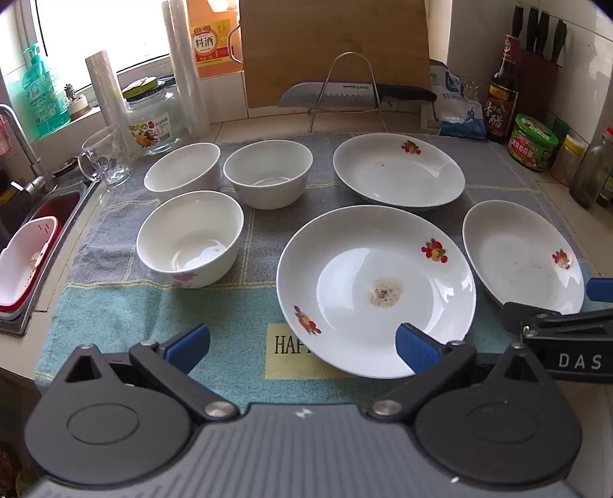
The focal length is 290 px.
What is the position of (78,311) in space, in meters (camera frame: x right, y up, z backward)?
(-0.270, -0.065, -0.259)

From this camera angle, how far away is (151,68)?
0.515 metres

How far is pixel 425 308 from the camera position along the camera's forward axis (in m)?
0.245

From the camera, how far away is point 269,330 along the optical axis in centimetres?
24.8

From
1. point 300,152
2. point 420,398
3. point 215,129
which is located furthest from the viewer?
point 215,129

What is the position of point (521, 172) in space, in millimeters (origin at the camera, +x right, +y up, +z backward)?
(403, 157, -401)

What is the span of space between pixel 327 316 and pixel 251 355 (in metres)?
0.074

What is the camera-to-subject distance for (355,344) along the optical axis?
0.229 metres

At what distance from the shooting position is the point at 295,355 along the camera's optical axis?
0.231 m

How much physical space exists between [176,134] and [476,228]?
0.531 metres

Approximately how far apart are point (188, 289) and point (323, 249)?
0.144m

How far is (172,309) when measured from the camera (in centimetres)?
26.3

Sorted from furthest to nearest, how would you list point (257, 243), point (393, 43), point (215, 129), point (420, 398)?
point (215, 129) > point (393, 43) > point (257, 243) > point (420, 398)

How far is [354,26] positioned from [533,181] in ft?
1.410

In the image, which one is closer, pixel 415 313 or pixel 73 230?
pixel 415 313

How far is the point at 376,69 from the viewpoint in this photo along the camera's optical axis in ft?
1.409

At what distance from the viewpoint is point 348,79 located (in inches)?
17.04

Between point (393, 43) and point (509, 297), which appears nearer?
point (509, 297)

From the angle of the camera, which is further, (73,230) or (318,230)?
(73,230)

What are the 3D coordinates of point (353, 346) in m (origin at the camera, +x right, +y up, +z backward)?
(0.041, -0.074, -0.227)

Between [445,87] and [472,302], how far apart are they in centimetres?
46.5

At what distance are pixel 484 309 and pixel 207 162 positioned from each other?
391mm

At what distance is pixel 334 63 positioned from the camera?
40.4 cm
